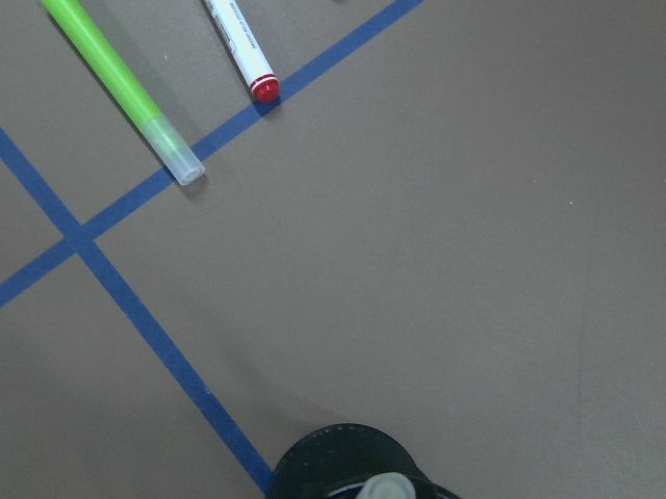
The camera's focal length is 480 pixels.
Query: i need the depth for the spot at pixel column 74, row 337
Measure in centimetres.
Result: The depth is 24.3 centimetres.
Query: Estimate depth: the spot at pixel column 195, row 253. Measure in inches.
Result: I'd estimate 10.0 inches.
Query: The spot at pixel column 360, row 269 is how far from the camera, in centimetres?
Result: Looks like 26.2 centimetres.
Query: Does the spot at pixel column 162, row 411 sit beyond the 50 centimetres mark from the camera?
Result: no
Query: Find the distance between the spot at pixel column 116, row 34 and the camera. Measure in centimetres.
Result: I'd say 26.7 centimetres.
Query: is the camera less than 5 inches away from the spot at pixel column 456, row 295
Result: no
